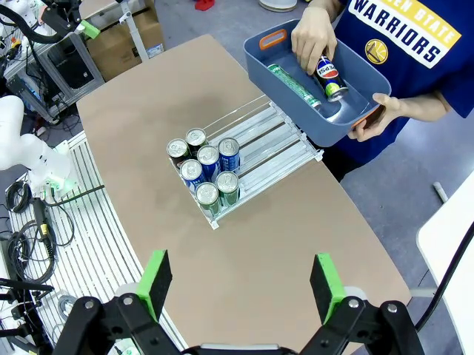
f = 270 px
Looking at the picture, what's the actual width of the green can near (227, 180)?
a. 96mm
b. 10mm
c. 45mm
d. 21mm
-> c.
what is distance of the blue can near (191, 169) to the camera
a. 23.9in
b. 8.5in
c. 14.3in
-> a.
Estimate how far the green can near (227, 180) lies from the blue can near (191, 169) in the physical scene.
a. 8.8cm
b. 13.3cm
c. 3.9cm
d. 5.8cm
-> a.
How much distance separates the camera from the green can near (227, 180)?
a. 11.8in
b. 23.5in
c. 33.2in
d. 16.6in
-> b.
